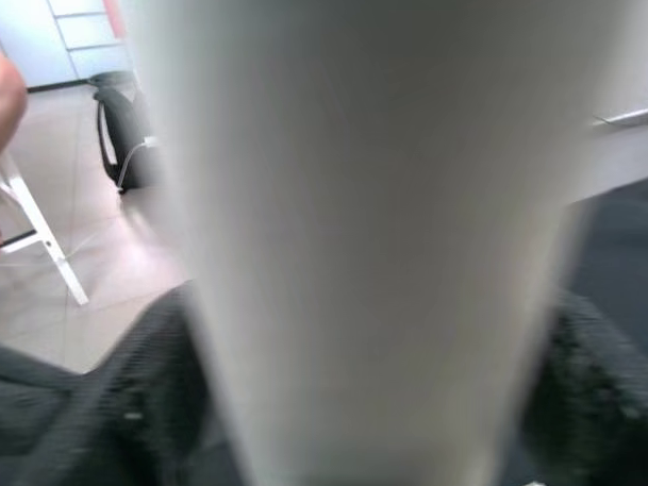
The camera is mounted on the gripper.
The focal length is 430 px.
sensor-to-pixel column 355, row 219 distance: 4.8 cm
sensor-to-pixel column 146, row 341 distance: 6.4 cm
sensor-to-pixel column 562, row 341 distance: 6.2 cm
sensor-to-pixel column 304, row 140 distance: 4.5 cm
